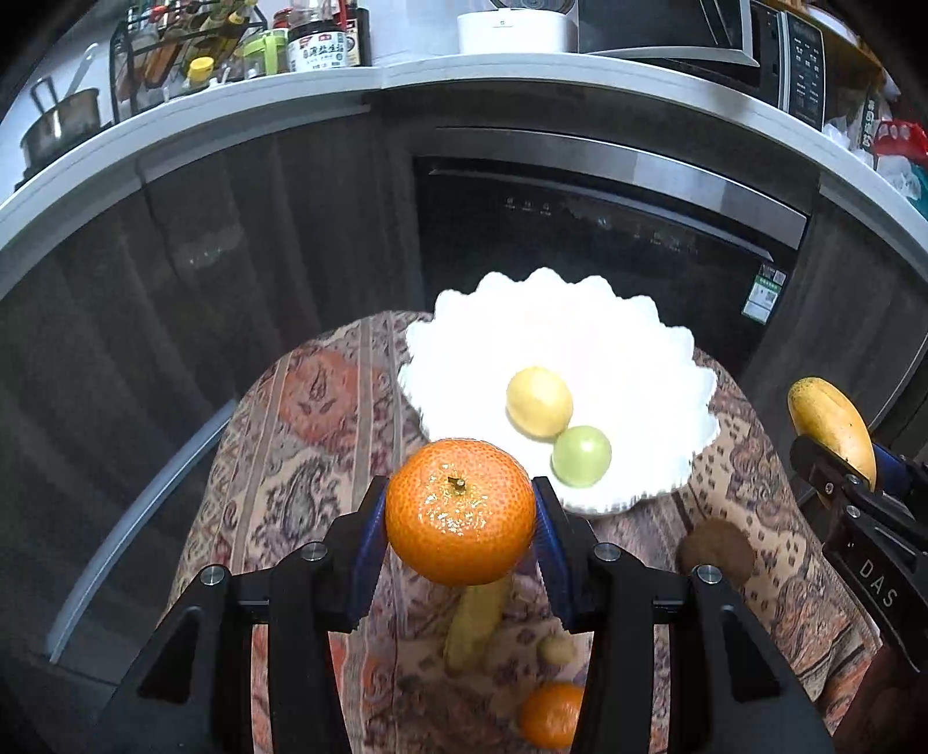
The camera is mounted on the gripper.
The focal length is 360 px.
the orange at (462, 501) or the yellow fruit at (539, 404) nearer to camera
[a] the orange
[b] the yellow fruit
[a]
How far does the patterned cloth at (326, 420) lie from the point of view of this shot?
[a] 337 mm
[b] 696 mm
[a]
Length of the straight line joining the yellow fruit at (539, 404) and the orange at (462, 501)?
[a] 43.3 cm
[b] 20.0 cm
[b]
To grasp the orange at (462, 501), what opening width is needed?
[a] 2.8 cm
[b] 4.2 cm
[b]
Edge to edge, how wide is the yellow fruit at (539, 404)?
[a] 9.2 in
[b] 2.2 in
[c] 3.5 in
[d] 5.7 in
[b]
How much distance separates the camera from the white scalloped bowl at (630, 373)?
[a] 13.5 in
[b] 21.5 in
[a]
